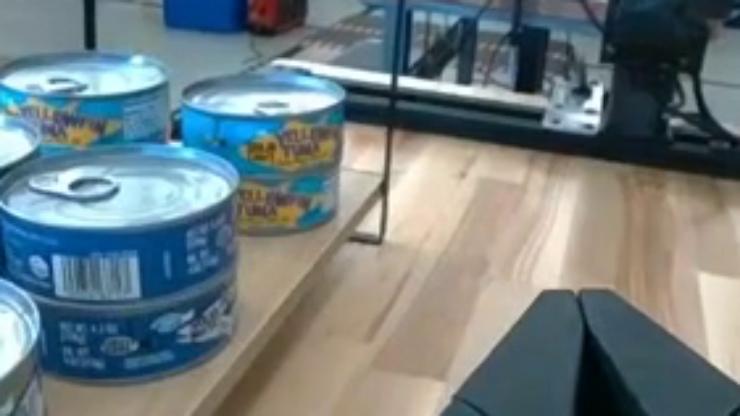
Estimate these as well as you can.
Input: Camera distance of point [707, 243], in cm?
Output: approx. 57.9 cm
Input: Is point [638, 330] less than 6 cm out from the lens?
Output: nope
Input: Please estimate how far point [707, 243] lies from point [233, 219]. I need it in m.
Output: approx. 0.373 m
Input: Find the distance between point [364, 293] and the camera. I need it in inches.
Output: approx. 19.6 in
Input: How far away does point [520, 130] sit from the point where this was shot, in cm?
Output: approx. 75.8 cm
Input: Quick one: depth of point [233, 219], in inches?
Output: approx. 13.6 in
